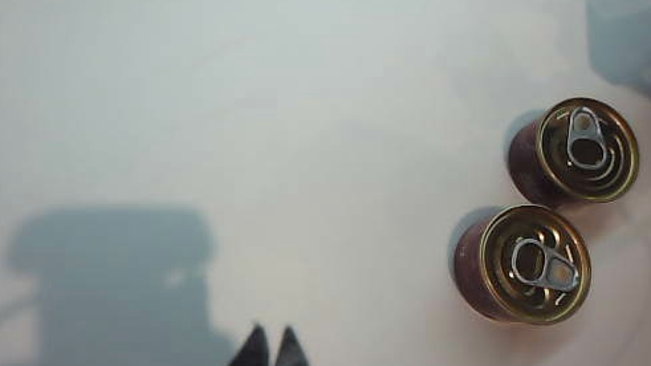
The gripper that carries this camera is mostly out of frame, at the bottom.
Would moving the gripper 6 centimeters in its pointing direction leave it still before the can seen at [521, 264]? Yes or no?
Yes
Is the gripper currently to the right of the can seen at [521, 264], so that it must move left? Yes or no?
No
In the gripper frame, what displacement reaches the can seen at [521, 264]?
Right by 9.6 centimeters, then down by 11.8 centimeters, then forward by 14.5 centimeters
